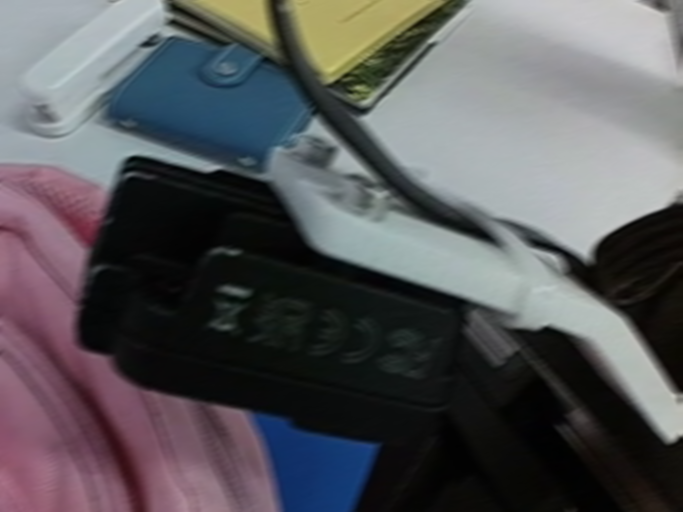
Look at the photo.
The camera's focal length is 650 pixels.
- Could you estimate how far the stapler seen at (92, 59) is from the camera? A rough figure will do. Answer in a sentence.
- The depth of the stapler seen at (92, 59) is 13 in.
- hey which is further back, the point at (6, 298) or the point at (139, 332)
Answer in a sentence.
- Comparing how far the point at (6, 298) and the point at (139, 332) are from the camera, the farther is the point at (6, 298).
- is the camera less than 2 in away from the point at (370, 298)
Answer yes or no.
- No
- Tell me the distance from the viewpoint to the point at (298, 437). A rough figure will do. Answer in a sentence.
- The picture puts the point at (298, 437) at a depth of 10 in.
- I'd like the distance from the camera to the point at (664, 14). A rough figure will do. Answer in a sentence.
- From the lens, the point at (664, 14) is about 19 in away.
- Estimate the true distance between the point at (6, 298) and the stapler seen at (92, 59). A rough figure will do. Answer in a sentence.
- The point at (6, 298) and the stapler seen at (92, 59) are 9 in apart.
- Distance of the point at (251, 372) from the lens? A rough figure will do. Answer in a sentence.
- Relative to the camera, the point at (251, 372) sits at a depth of 3 in.
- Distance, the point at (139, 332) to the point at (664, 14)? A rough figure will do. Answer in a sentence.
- The segment joining the point at (139, 332) and the point at (664, 14) has a length of 22 in.
